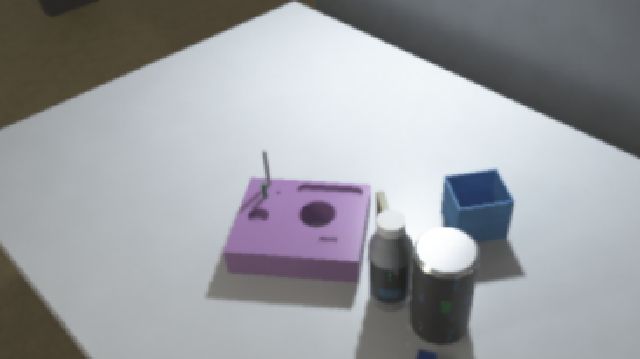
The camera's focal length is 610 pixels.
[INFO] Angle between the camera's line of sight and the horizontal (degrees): 42
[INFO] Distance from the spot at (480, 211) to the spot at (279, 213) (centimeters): 24.8
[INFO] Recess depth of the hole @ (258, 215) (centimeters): 1.0
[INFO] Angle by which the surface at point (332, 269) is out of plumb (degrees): 1
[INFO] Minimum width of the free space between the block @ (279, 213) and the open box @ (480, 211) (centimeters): 9.4
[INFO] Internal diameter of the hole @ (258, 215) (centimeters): 2.6
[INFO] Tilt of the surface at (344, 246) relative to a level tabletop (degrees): 1
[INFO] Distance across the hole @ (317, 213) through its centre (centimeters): 4.6
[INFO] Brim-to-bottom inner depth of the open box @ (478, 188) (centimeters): 6.3
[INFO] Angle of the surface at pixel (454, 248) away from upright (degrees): 90
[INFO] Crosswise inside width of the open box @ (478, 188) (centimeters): 5.9
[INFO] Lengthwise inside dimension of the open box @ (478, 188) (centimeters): 6.7
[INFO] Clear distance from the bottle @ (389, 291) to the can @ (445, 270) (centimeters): 0.9
